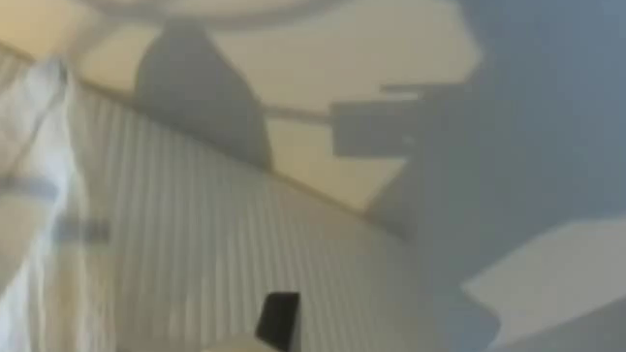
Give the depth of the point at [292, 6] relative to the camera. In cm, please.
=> 32.7
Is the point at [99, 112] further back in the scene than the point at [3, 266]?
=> Yes
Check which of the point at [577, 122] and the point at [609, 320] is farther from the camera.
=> point at [609, 320]
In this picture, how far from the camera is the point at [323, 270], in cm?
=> 32.8
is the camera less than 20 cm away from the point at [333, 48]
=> No
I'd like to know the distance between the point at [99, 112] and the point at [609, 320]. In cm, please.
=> 37.6
